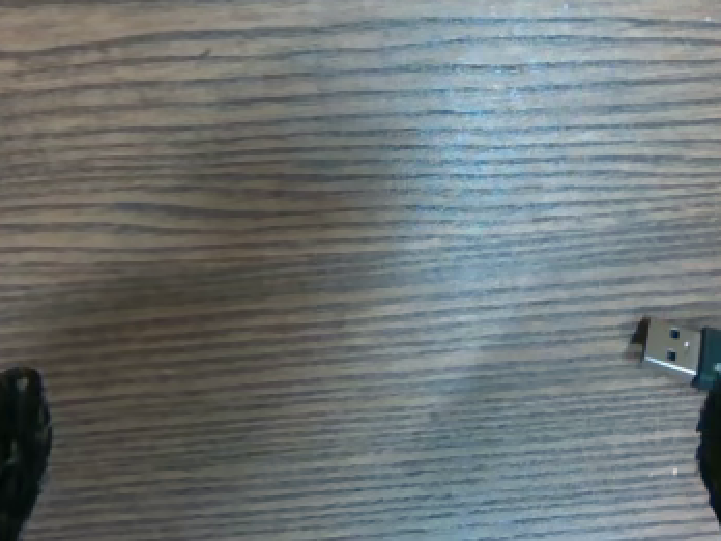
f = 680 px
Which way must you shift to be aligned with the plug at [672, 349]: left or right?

right

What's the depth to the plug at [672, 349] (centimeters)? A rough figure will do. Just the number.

16

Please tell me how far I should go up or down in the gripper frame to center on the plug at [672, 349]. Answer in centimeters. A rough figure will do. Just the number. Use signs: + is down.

4

